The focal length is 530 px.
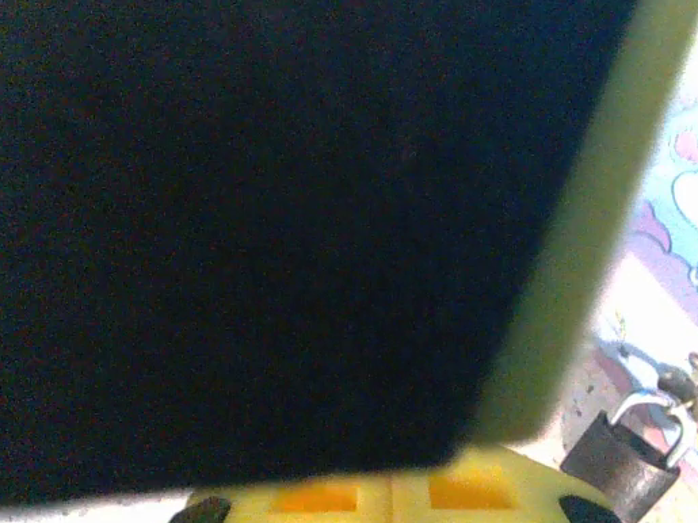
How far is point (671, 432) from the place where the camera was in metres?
0.177

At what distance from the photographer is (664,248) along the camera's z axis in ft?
0.547

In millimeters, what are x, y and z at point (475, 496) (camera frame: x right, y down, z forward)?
(17, 32, 73)

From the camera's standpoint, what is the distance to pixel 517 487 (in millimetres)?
66

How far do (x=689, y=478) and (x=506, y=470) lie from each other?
176mm

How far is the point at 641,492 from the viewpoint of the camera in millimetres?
181

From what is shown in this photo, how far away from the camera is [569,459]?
0.652 feet

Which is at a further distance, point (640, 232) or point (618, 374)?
point (618, 374)

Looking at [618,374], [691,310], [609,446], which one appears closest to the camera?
[691,310]

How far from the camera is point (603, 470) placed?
0.187 meters

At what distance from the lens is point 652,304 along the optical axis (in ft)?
0.552

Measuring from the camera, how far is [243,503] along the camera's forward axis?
65 mm

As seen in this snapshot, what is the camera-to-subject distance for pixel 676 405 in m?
0.172

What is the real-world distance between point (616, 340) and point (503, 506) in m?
0.159

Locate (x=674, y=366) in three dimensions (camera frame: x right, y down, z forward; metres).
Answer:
(0.110, 0.036, 0.173)

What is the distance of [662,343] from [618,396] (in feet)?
0.172

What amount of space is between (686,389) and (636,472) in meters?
0.035

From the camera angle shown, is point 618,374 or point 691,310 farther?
point 618,374

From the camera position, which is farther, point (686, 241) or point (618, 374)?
point (618, 374)

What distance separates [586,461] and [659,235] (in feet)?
0.285

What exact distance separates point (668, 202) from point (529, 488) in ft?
0.491

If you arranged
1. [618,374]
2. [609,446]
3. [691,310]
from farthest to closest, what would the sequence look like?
1. [618,374]
2. [609,446]
3. [691,310]

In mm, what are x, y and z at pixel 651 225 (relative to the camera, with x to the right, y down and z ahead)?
(102, -12, 172)
